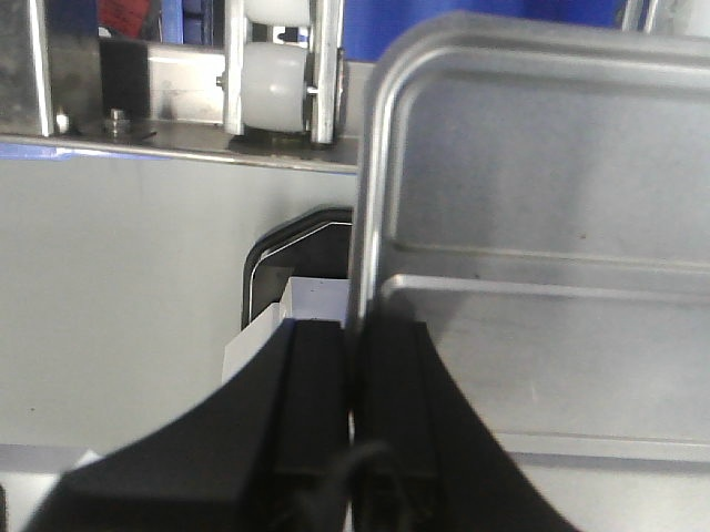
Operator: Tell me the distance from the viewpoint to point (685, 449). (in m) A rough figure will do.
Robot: Somewhere near 0.13 m.
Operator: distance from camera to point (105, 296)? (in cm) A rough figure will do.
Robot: Roughly 96 cm.
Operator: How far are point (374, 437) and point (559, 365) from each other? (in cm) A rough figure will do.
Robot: I get 6 cm.
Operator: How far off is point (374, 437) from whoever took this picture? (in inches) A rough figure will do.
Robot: I'd say 3 in.
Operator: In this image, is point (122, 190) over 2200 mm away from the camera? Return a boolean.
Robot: false
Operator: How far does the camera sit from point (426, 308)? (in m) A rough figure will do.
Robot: The depth is 0.11 m.
